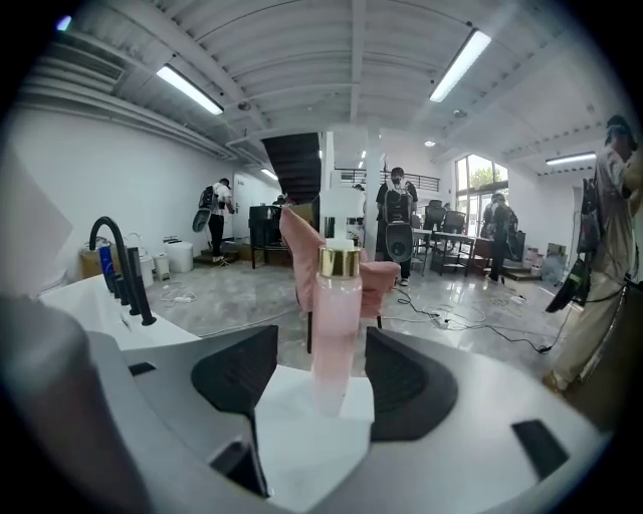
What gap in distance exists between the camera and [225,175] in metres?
3.561

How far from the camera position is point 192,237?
110.34 inches

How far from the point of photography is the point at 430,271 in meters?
2.627

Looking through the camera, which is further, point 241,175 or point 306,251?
point 241,175

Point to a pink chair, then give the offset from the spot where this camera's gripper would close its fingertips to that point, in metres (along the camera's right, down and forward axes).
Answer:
[301,247], offset (-0.097, -0.089, 0.675)

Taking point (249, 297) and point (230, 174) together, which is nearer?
point (249, 297)

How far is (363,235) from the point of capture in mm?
2217

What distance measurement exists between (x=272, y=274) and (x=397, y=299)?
5.872 ft

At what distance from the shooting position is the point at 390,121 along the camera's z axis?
2113 millimetres

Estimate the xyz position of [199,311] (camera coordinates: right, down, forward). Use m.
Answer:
(-1.192, 0.560, 1.188)

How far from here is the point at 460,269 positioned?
2.571m

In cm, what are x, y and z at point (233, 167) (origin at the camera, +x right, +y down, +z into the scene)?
(-263.4, -260.4, 378.5)

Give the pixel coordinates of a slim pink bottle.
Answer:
[337,321]

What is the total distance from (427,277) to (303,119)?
3.652 meters

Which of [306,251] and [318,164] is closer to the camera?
[306,251]

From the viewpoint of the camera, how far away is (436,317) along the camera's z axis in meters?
1.182

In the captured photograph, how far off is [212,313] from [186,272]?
163.2cm

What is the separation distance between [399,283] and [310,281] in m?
1.740

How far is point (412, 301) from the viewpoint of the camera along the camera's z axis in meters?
1.547
